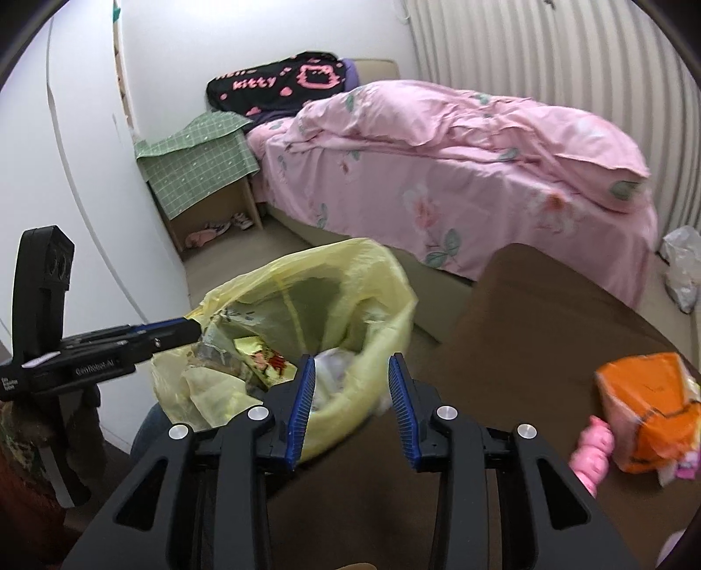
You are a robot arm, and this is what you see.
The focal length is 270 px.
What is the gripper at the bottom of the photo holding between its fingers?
Nothing, its fingers are open.
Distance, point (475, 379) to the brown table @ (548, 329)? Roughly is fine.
11 cm
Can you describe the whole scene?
This is a bedroom with a bed covered in pink bedding and a pale, pleated curtain behind it. In front are a brown surface with a few small items on it and a bin lined with a yellow plastic bag. Black gripper fingers reach in from the bottom, and another black device is at the left.
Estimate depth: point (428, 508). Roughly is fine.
13 cm
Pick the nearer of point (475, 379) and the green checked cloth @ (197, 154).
point (475, 379)
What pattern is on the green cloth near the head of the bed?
It has a grid of thin, pale lines forming checks.
